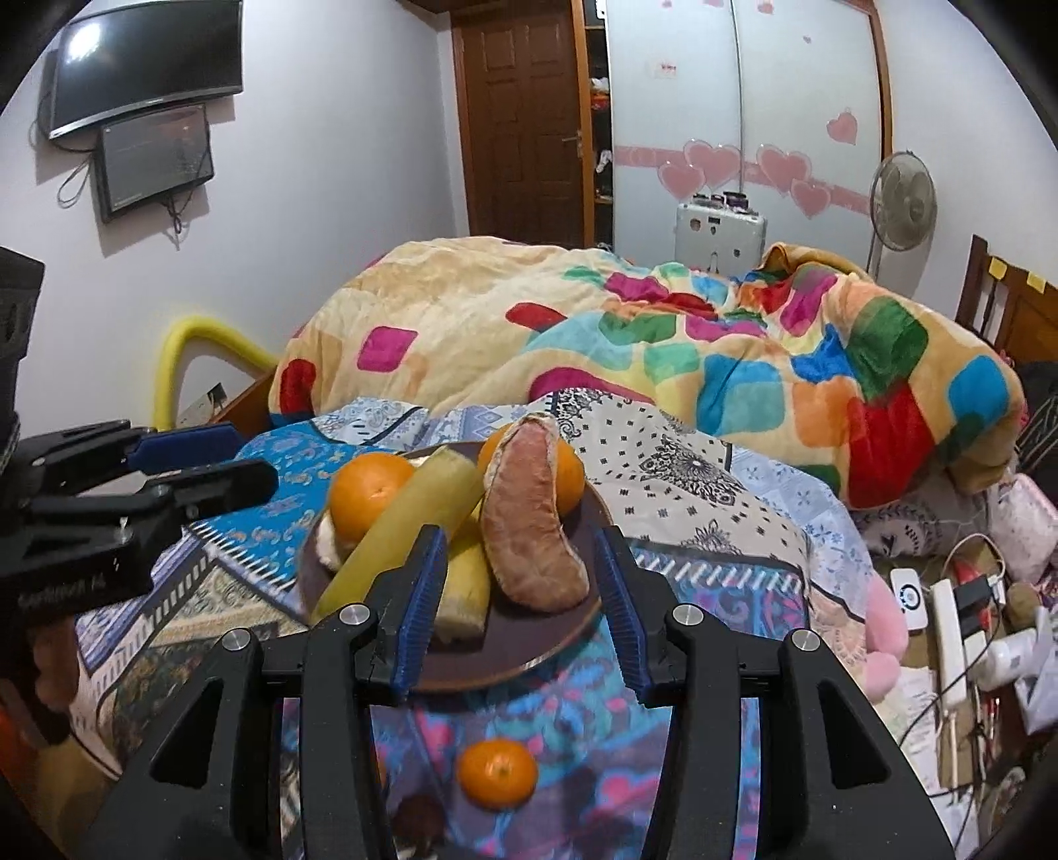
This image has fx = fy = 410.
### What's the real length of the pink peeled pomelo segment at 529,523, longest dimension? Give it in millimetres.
95 mm

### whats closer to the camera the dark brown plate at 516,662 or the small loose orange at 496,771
the small loose orange

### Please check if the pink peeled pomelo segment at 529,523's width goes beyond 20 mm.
yes

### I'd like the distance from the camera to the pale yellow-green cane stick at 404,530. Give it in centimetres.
17.9 cm

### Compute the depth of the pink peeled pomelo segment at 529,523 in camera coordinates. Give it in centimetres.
19.5 cm

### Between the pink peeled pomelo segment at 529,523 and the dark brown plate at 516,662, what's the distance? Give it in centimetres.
6.8 cm

